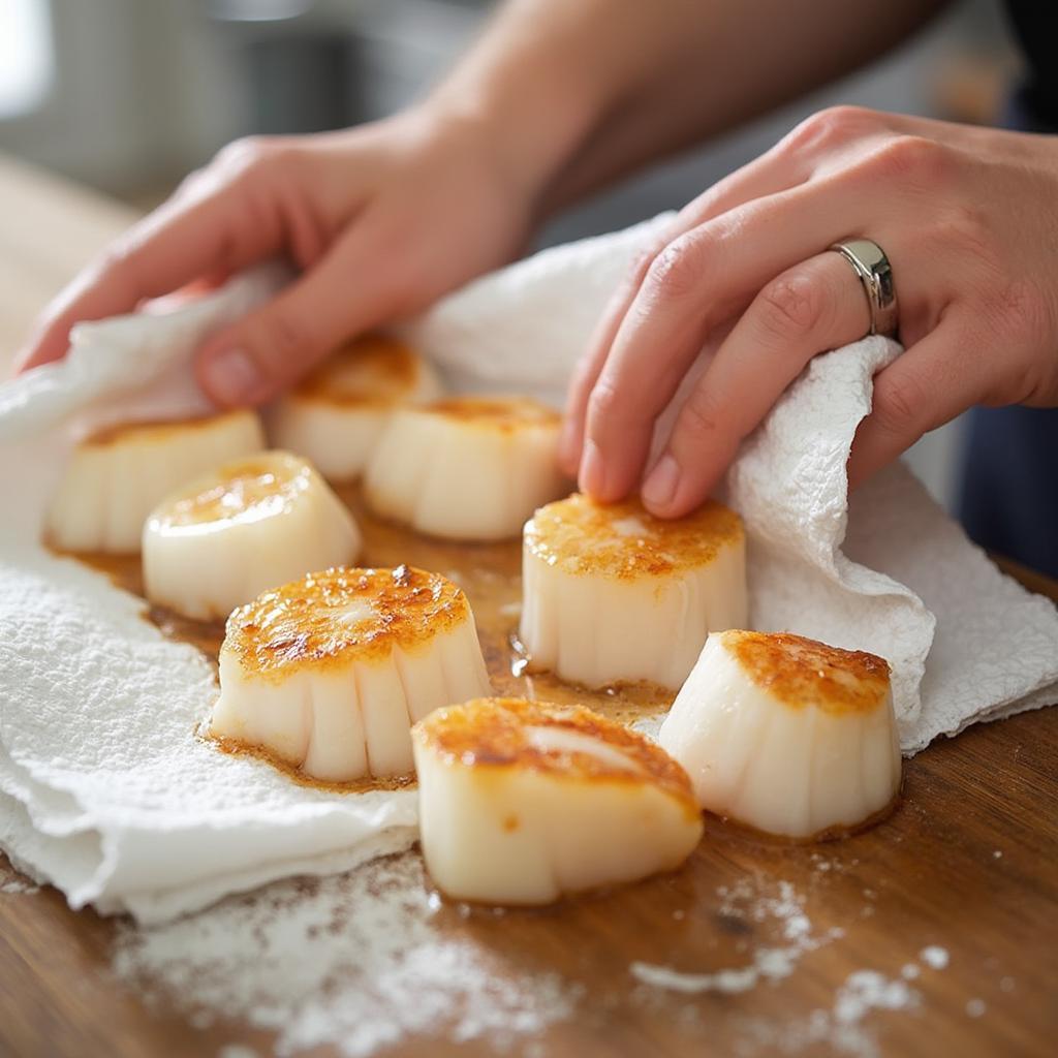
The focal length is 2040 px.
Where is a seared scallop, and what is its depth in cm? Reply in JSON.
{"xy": [546, 802], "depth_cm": 32.4}
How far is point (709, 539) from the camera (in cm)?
38.9
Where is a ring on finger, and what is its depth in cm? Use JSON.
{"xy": [873, 281], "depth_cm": 37.5}
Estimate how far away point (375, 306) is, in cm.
47.6
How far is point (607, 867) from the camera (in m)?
0.331
